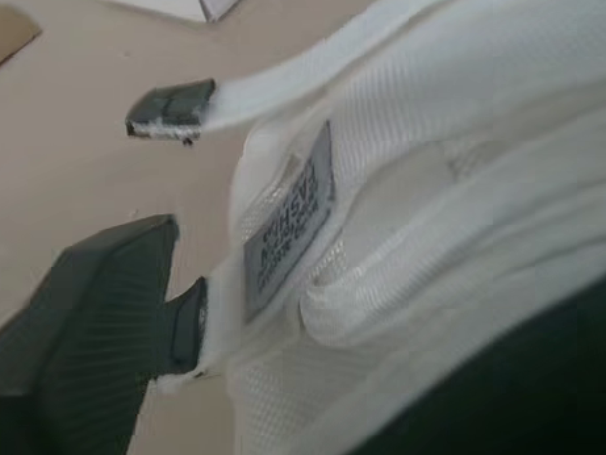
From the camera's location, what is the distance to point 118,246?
7.9 centimetres

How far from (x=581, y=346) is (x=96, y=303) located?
71 mm

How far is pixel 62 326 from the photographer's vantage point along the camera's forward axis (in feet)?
0.211

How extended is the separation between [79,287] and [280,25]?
18.1cm

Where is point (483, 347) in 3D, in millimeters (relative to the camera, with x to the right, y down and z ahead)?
(31, 20, 88)

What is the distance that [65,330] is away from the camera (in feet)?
0.210

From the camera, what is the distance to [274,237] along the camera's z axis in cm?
10.7

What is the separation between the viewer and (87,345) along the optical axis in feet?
0.220

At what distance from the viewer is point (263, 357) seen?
0.329 feet

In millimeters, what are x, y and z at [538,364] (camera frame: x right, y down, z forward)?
(36, 21, 78)

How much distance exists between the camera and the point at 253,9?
0.769 feet

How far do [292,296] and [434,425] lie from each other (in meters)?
0.038

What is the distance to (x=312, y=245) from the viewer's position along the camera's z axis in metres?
0.104

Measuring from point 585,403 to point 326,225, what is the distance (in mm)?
54

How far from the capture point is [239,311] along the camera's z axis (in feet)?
0.340

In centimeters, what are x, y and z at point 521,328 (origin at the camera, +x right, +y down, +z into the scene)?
(3.7, 1.7, 8.8)

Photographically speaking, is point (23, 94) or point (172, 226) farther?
point (23, 94)

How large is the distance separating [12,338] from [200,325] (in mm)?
42

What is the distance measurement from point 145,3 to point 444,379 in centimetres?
23.7
